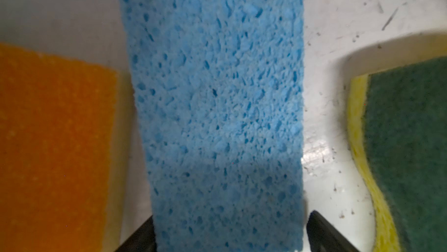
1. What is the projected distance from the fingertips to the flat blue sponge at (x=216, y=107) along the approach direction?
0.5 cm
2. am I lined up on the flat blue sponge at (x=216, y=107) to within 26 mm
no
